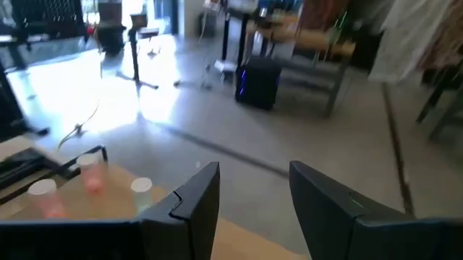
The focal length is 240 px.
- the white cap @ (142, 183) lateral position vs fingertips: Left: 13.7 cm.
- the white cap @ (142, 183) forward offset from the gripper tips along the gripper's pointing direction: 17.4 cm.
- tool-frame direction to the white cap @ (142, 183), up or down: Down.
